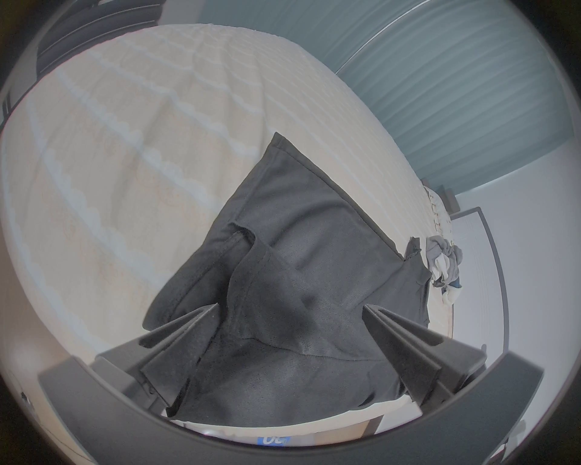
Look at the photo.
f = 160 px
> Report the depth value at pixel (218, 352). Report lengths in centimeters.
9.5 centimeters
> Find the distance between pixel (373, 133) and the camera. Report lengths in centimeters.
57.3 centimeters
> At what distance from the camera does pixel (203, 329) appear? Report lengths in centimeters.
7.3 centimeters
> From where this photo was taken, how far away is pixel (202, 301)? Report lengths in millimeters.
103 millimeters
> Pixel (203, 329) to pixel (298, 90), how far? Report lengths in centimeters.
48.2 centimeters
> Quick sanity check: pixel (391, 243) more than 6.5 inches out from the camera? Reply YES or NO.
YES
